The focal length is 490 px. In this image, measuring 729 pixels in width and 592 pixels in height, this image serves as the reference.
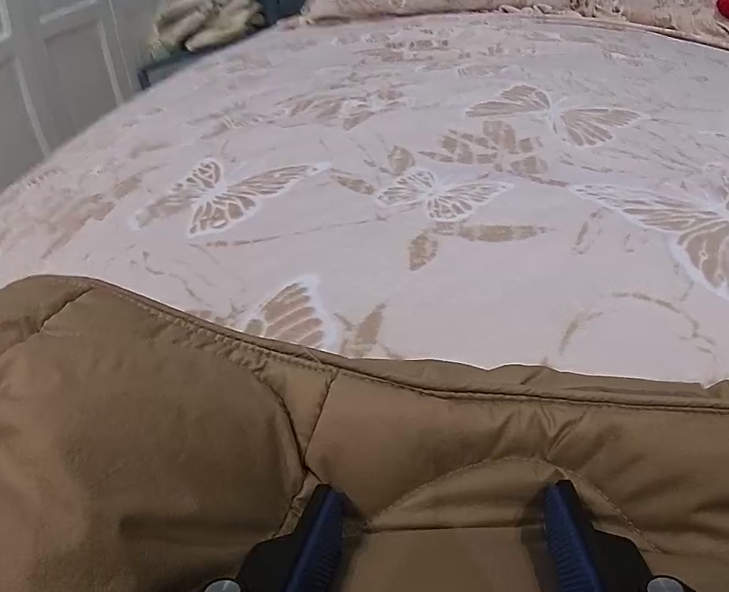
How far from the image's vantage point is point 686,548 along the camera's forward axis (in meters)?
0.087

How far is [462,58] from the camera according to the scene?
56.3cm

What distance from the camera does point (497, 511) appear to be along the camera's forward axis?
0.339 ft

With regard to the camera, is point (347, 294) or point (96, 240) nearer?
point (347, 294)

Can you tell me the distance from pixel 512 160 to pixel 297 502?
0.820 ft

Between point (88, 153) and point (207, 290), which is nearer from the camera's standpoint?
point (207, 290)

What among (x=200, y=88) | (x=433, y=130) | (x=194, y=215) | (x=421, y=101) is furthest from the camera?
(x=200, y=88)

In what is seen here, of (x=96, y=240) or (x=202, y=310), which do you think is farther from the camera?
(x=96, y=240)

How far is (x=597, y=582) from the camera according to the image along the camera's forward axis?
65 millimetres

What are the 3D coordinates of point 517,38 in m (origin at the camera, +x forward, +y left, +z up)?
(0.678, -0.219, 0.420)

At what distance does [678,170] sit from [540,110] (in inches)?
5.41

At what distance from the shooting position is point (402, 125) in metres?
0.368

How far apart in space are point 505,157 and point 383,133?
102 millimetres

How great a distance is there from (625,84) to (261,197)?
0.400 meters

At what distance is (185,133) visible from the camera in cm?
46.4

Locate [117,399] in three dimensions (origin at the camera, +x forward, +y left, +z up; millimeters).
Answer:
(99, 56, -20)

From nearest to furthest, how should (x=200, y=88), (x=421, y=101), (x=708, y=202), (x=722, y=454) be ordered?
(x=722, y=454) < (x=708, y=202) < (x=421, y=101) < (x=200, y=88)

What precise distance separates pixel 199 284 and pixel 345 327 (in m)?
0.088

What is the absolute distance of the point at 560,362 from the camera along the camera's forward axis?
0.157 meters

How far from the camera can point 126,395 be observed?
0.331 ft

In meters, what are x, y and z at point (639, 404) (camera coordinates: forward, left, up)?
(0.104, -0.067, -0.025)

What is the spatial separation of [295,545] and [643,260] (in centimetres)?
19.0

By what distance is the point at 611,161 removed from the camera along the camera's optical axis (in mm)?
282
